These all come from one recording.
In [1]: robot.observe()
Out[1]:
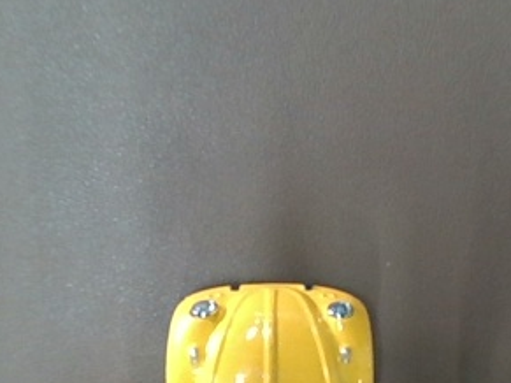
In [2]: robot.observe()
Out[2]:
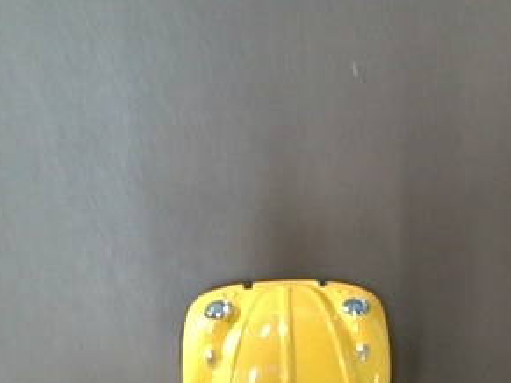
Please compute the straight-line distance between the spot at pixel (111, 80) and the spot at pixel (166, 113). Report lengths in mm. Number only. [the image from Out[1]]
15
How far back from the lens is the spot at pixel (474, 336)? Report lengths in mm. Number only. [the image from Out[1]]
166
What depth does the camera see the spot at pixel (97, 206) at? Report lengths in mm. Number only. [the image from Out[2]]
169
